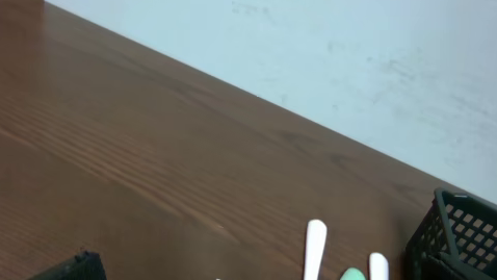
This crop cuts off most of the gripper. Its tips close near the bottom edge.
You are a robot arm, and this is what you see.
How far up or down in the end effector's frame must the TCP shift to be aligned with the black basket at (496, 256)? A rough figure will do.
It's 19 centimeters down.
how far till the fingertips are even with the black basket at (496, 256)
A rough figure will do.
Roughly 20 centimeters.
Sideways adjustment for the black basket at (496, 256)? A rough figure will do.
Around 25 centimeters to the right.
